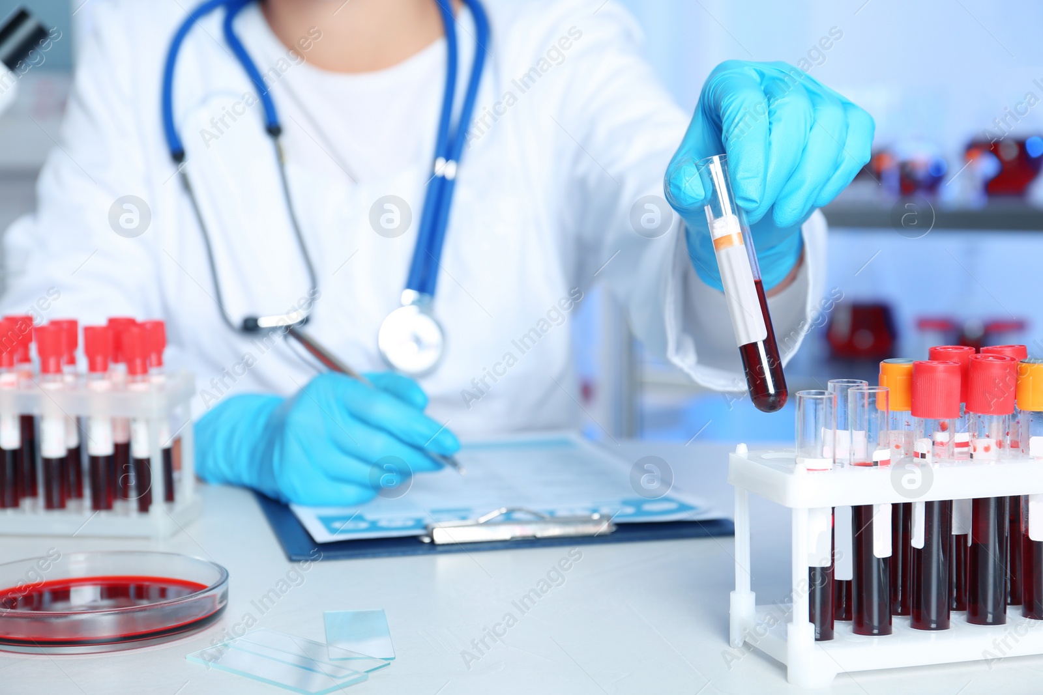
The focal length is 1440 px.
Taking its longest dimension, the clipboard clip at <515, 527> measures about 0.10 metres.
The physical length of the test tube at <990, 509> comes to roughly 0.11 metres.
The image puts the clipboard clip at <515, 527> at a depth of 0.72 metres.
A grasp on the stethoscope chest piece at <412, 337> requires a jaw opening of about 0.05 metres.
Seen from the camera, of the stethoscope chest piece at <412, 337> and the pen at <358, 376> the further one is the stethoscope chest piece.
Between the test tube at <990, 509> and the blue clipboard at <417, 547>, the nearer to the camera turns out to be the test tube.
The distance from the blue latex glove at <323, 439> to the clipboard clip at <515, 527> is 0.14 metres.
